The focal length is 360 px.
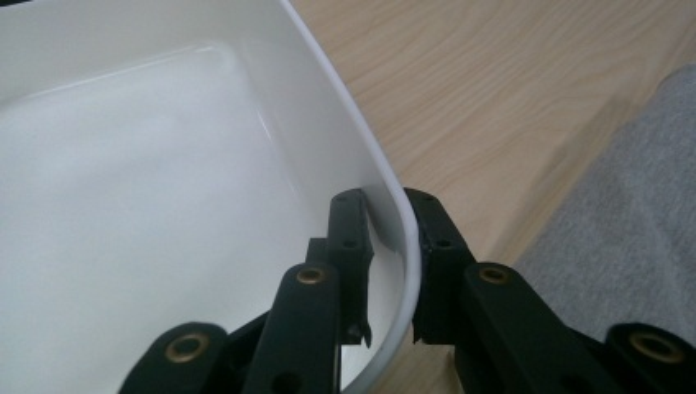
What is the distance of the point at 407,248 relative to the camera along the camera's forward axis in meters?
0.085

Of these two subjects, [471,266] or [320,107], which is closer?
[471,266]

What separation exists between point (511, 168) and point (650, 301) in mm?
97

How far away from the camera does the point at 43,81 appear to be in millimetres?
235

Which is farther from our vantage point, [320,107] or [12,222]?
[12,222]

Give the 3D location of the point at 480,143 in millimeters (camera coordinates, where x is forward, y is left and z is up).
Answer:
(221, -82, 33)

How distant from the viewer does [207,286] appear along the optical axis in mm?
167

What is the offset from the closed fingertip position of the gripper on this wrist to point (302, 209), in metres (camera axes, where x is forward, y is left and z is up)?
(0.076, 0.034, 0.001)

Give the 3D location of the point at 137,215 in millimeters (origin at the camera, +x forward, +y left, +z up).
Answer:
(187, 112, -10)

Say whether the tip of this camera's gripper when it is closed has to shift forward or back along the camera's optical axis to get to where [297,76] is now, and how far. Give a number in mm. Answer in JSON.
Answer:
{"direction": "forward", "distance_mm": 52}

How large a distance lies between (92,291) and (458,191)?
19.1 centimetres

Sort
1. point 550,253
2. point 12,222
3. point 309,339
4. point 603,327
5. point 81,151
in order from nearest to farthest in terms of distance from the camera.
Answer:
point 309,339
point 603,327
point 550,253
point 12,222
point 81,151

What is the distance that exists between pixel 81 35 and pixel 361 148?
22.9 cm

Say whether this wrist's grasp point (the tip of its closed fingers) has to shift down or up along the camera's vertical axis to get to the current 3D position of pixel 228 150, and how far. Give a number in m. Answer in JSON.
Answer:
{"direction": "up", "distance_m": 0.035}

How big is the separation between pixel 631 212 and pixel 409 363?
0.378 feet

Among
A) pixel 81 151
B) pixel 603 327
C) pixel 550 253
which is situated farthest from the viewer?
pixel 81 151

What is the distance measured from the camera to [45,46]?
0.222 meters

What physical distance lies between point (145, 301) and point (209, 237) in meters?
0.040

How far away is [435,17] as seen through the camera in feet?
0.972

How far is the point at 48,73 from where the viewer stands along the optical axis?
0.232 meters

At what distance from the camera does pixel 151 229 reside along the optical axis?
0.601 feet

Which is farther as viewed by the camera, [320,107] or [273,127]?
[273,127]

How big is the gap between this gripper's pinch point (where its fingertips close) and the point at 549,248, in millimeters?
89

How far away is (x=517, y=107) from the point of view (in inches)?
9.38

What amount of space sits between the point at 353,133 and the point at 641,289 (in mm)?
127

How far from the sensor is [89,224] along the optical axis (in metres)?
0.185

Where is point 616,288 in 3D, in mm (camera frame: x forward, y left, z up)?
(137, -104, -35)
